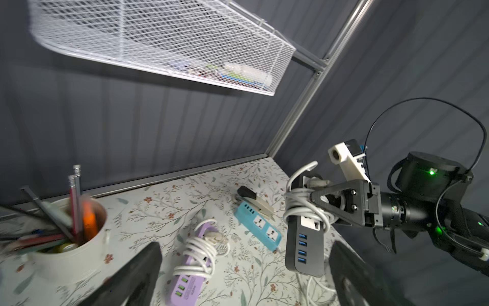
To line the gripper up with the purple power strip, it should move 0.111 metres left and 0.271 metres down.
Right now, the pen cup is 0.346 metres from the gripper tips.
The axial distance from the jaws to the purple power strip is 0.109 metres.
